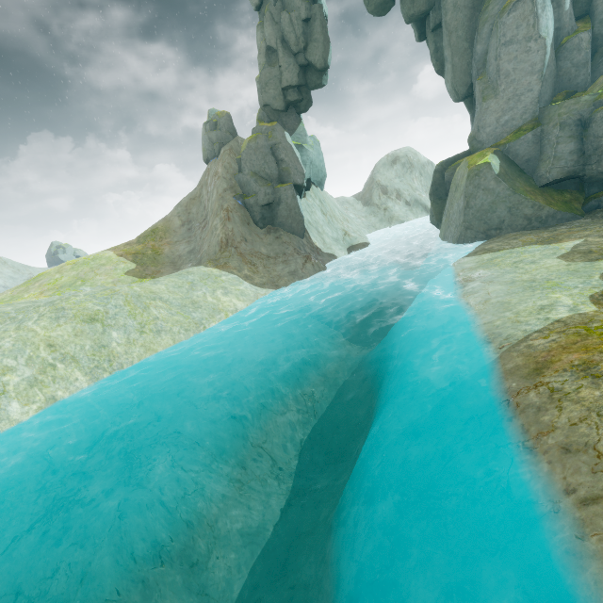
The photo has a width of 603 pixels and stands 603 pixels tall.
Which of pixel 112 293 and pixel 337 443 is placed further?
pixel 112 293

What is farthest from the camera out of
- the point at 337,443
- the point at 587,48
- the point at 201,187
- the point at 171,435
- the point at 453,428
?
the point at 201,187

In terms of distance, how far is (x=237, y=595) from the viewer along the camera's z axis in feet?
31.9

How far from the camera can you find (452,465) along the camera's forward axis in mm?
6074

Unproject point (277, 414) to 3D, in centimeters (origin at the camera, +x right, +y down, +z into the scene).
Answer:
(-125, 586, 1568)

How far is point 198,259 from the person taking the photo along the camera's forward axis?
94.2 feet

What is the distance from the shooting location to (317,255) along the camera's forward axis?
30.8 meters

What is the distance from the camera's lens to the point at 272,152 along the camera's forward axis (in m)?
28.7

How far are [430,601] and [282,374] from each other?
1279 centimetres

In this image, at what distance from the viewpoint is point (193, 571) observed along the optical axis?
387 inches

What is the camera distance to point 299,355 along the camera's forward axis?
1855cm

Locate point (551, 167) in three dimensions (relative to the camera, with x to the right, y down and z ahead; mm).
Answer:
(15492, -8315, 18672)

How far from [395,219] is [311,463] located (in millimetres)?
45757

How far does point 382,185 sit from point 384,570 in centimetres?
5906

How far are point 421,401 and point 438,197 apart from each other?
25.9m

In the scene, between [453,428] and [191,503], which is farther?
[191,503]

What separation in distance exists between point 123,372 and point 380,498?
1333 centimetres

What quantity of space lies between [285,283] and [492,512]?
2097cm

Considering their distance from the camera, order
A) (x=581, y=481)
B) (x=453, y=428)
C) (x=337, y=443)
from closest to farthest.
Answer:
1. (x=581, y=481)
2. (x=453, y=428)
3. (x=337, y=443)

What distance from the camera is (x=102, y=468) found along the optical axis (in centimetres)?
1120

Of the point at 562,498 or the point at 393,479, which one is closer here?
the point at 562,498

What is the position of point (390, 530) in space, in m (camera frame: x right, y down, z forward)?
(1.79, 4.60, 6.05)

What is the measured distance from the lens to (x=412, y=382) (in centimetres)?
948
